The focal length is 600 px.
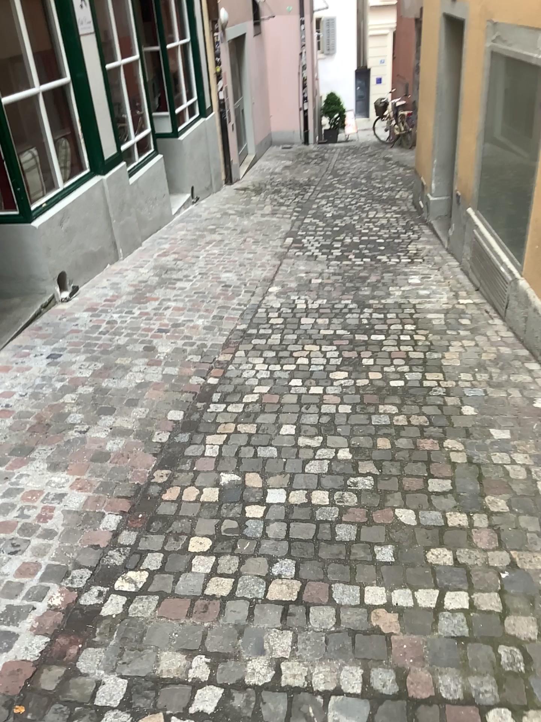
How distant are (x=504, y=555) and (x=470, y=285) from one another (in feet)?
9.53

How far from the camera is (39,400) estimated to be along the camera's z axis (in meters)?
3.27

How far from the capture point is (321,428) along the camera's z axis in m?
2.95

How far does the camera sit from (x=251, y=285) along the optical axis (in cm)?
482

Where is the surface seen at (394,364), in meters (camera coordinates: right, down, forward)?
(0.74, 0.06, 3.55)

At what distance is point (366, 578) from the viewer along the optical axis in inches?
80.4

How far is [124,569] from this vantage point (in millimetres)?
2143

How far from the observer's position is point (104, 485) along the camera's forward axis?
8.54 feet

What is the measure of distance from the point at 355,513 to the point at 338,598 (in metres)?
0.44

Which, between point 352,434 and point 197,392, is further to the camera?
point 197,392

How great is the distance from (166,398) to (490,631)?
2014 mm

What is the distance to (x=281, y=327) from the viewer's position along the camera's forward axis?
4137mm

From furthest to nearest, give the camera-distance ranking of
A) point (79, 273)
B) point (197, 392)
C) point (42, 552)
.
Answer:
point (79, 273) → point (197, 392) → point (42, 552)

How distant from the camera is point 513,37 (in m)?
3.88

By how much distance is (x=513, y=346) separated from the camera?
3680 mm

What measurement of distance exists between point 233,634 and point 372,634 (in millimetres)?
427

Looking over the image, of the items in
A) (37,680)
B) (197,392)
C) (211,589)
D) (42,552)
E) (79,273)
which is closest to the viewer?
(37,680)

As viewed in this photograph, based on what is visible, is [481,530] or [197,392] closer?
[481,530]

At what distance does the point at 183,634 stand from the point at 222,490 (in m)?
0.73

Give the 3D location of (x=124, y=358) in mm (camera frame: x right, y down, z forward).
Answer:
(-904, 31, 3725)

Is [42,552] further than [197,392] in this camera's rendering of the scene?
No

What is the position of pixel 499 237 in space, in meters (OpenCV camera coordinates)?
(1.64, -0.83, 4.27)

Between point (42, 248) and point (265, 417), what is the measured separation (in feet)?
8.51
